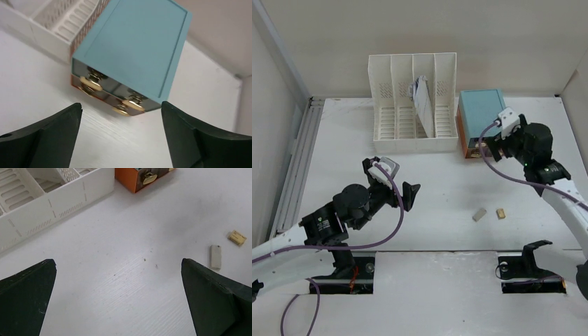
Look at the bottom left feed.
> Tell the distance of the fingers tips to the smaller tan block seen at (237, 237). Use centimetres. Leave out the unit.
40.8
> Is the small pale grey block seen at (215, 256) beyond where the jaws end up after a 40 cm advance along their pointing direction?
No.
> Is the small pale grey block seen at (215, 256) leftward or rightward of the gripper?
right
